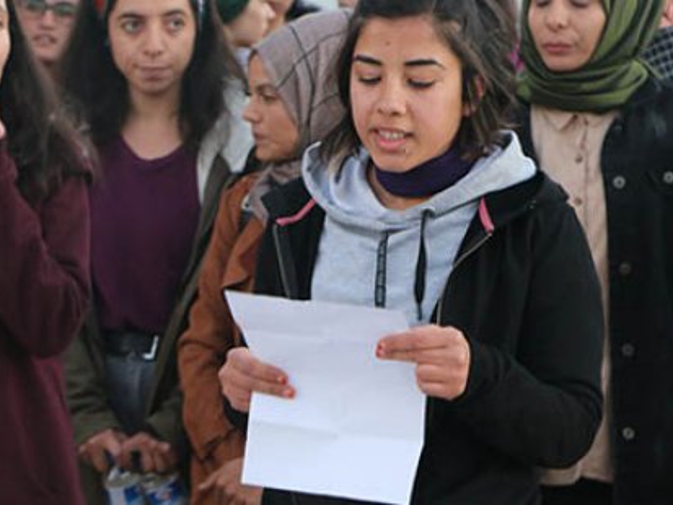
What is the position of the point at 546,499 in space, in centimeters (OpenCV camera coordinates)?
(49, 58, 351)

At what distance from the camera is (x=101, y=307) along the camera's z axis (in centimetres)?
414

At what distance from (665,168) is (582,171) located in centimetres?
19

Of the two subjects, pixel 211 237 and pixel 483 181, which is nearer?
pixel 483 181

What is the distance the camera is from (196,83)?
14.2ft

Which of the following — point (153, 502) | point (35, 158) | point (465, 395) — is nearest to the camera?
point (465, 395)

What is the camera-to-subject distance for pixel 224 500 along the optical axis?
3578 mm

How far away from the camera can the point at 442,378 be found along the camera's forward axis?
234 centimetres

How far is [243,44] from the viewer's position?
16.3 ft

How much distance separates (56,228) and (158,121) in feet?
4.08

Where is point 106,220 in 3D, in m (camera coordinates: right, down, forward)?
(-0.64, -0.09, 4.18)

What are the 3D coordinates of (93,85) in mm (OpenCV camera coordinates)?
(-706, -485, 4374)

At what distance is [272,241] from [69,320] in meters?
0.56

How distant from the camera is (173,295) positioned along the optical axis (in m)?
4.12

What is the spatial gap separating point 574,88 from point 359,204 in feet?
3.59

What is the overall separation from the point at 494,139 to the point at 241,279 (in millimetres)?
1076

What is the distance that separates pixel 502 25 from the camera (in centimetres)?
283

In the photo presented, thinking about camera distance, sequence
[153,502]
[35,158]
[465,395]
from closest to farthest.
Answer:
1. [465,395]
2. [35,158]
3. [153,502]

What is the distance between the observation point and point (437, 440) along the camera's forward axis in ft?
8.40

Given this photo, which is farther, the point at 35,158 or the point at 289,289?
the point at 35,158

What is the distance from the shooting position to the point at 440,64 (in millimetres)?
2601

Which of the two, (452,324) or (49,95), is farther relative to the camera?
(49,95)

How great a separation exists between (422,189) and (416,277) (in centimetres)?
16
